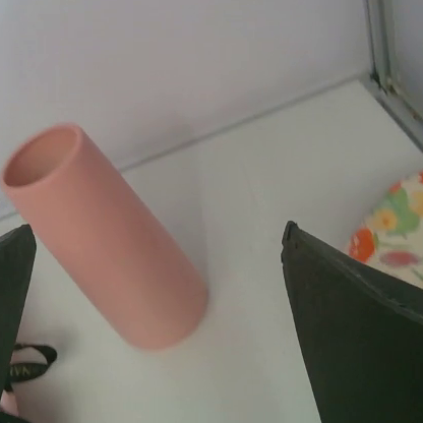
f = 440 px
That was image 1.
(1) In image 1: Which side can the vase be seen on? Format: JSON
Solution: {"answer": "left"}
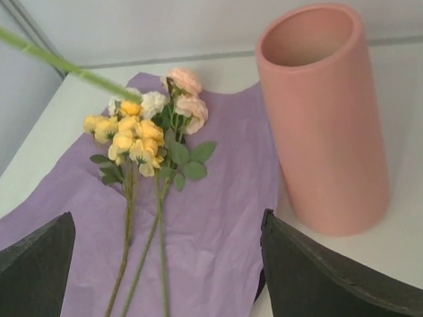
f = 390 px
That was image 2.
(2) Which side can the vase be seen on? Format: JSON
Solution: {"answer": "right"}
